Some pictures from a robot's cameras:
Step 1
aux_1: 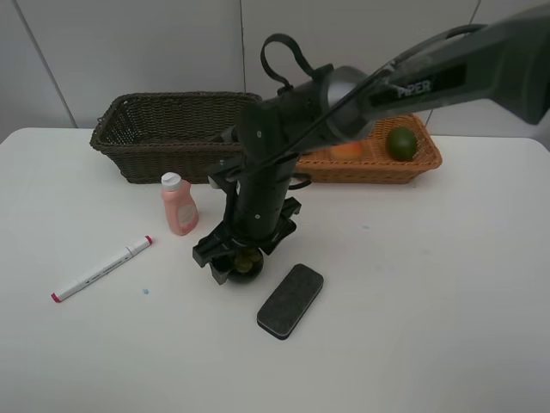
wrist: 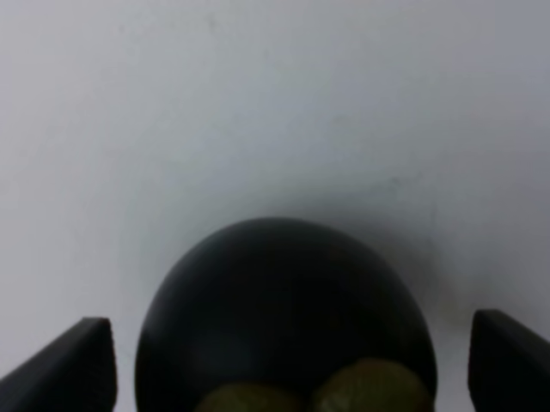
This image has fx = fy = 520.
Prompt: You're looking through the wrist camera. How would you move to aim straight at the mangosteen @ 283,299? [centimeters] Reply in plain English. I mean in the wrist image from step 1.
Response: Just 0.3 centimeters to the left and 2.4 centimeters up.

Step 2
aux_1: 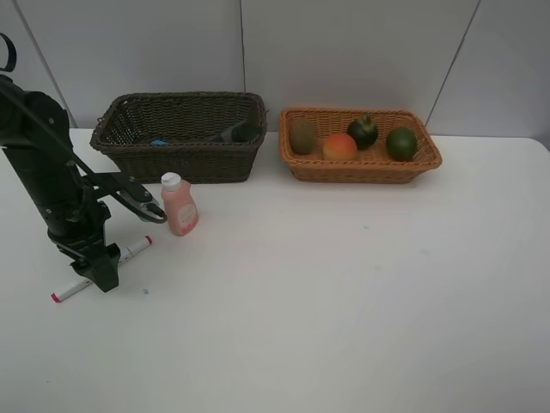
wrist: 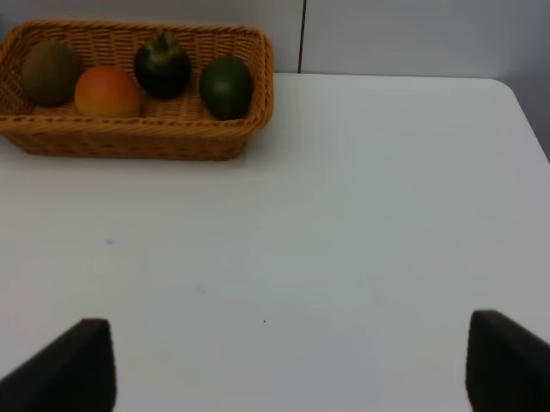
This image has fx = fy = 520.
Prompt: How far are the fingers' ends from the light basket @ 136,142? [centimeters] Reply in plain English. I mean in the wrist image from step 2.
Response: The fingertips are 43.3 centimeters from the light basket @ 136,142.

